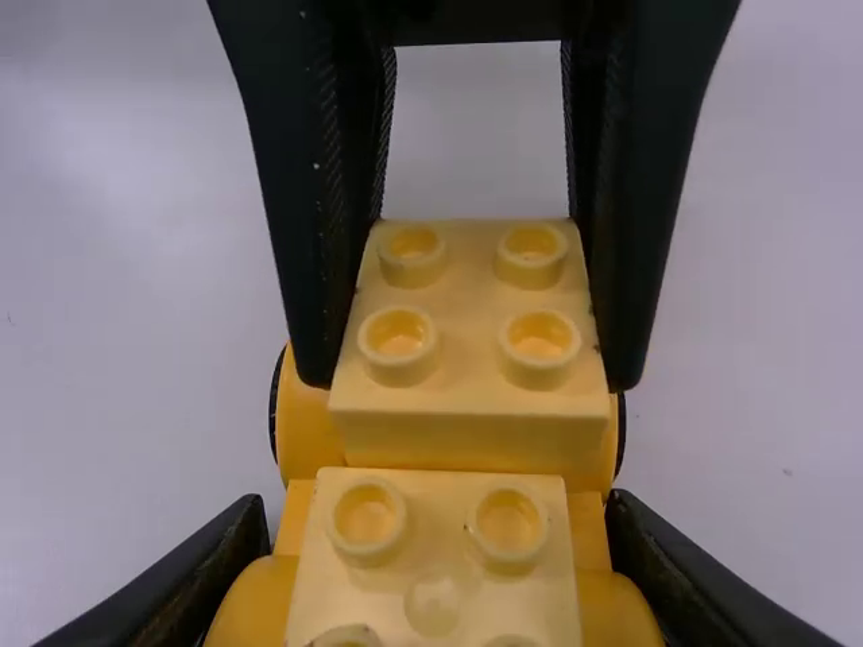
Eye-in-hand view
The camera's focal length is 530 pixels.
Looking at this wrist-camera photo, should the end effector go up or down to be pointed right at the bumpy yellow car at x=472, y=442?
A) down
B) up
B
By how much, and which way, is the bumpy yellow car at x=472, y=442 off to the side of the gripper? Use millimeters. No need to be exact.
4 mm right
